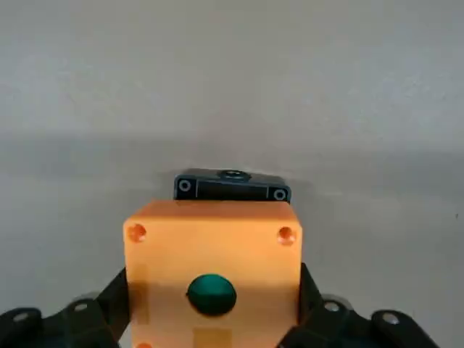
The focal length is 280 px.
Query: Quick one: fingertip distance to the orange box seen at (212,254) in cm?
Result: It's 4.2cm.
Query: Is the green button seen at (210,294) inside 7cm of the manipulator's finger tips? (yes/no)
Result: yes
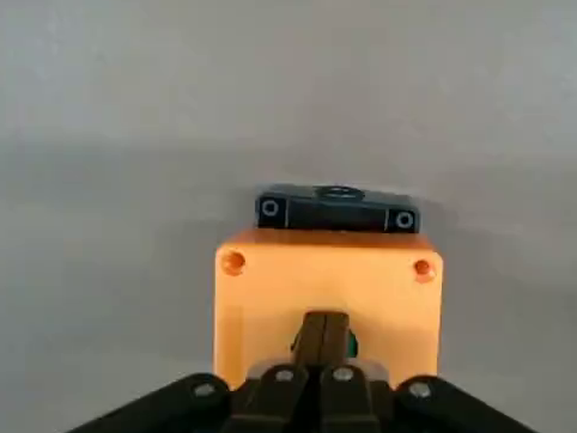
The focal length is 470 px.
Query: Quick one: fingertip distance to the box seen at (327,276) in cm?
Result: It's 2.0cm.
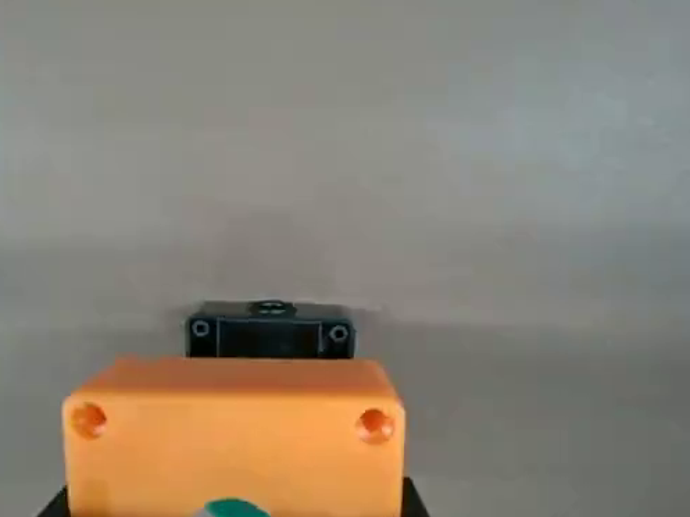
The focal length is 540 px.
Query: Quick one: fingertip distance to the black block seen at (270,331) in cm?
Result: It's 7.8cm.
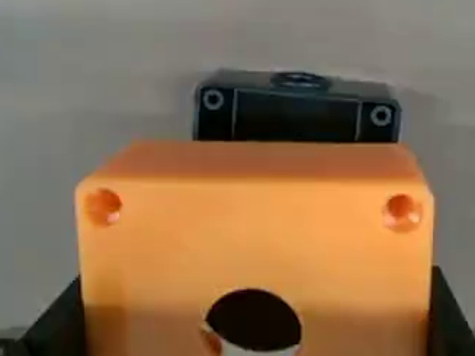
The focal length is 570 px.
Query: Quick one: fingertip distance to the orange button box seen at (253,286) in cm?
Result: It's 3.8cm.
